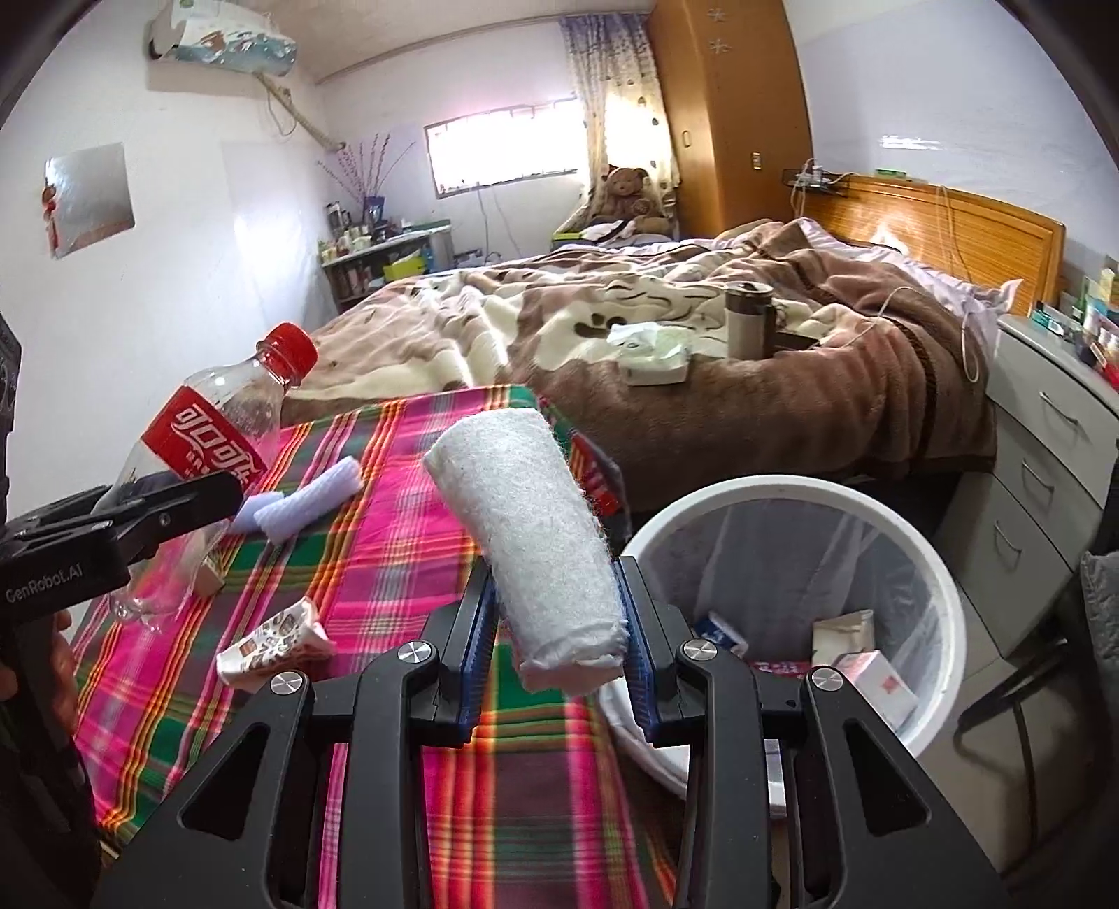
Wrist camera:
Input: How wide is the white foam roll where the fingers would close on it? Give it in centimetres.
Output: Around 3.1cm
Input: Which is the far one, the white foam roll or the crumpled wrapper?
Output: The crumpled wrapper
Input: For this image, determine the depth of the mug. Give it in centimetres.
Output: Around 61.4cm
